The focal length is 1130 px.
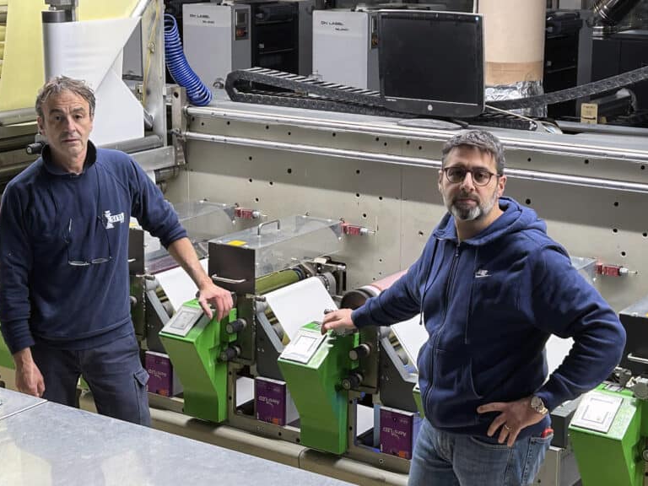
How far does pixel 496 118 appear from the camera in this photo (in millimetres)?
4437

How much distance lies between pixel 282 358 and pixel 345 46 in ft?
11.8

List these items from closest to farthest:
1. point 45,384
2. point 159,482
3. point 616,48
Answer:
point 159,482
point 45,384
point 616,48

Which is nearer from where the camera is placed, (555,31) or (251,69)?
(251,69)

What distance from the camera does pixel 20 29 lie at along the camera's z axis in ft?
14.2

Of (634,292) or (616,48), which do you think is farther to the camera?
(616,48)

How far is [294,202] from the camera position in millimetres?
4874

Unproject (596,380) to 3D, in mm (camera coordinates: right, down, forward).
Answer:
(631, 320, 2626)

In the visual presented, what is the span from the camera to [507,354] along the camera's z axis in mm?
2694

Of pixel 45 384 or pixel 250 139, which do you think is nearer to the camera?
pixel 45 384

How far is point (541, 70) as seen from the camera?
479cm

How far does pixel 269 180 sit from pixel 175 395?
40.4 inches

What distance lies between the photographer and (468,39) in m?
4.16

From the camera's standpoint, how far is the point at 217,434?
4.33 metres

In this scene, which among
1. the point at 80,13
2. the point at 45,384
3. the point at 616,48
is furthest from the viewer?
the point at 616,48

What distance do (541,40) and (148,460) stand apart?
9.26 feet

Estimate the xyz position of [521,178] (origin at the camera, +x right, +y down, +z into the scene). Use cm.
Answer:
(73, -24, 418)

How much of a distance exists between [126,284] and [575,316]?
154 centimetres

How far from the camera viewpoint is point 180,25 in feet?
27.5

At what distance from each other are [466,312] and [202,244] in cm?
226

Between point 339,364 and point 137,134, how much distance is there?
4.77ft

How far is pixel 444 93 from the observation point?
435 cm

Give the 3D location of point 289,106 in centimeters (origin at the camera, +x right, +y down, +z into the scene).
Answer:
(-15, -60, 497)
